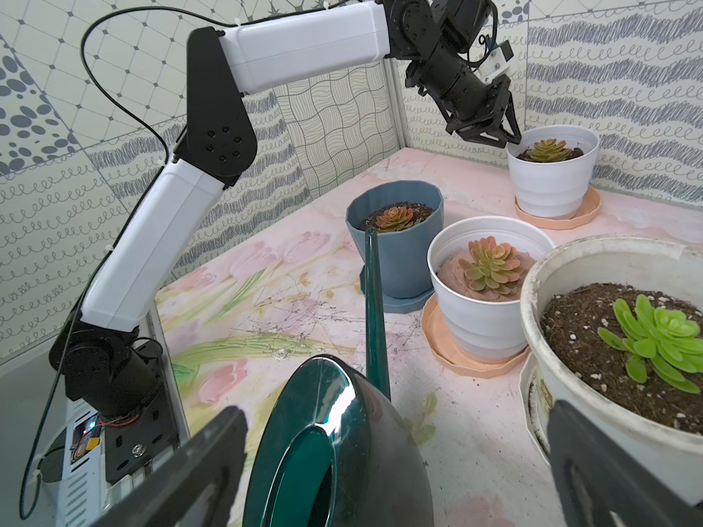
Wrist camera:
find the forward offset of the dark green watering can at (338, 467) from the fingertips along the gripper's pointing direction 4.5 cm
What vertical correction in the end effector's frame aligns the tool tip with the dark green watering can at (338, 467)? Down by 10.3 cm
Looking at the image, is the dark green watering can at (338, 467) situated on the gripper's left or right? Left
